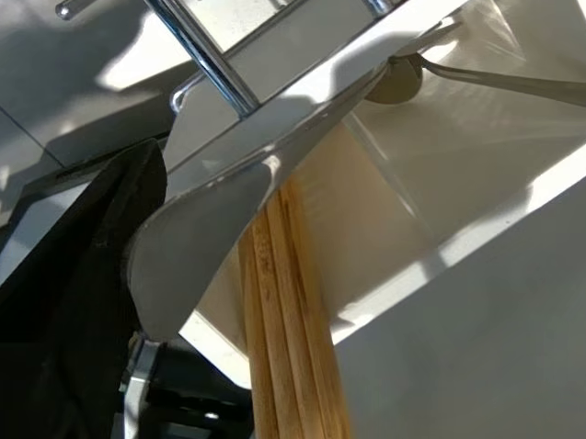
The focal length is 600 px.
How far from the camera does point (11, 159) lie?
2.438 ft

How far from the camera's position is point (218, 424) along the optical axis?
2.321 ft

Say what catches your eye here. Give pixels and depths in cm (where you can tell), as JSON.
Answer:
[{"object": "chopsticks", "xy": [293, 366], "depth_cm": 18.2}, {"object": "cutlery box", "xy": [497, 155]}]

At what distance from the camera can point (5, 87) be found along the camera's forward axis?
709 millimetres

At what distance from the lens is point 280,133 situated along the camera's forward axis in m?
0.163

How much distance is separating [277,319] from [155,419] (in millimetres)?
545

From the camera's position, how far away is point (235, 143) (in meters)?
0.165

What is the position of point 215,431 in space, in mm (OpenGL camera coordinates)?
(-86, -241, -707)

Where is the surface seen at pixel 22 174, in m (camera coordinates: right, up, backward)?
(-0.323, 0.056, -0.750)

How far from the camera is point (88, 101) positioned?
0.722m

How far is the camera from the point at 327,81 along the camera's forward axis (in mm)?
157

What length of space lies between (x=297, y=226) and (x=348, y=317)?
1.51 inches

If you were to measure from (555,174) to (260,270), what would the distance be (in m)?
0.103

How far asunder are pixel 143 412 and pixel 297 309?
54.4 centimetres

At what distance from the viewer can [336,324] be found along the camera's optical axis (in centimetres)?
19.5
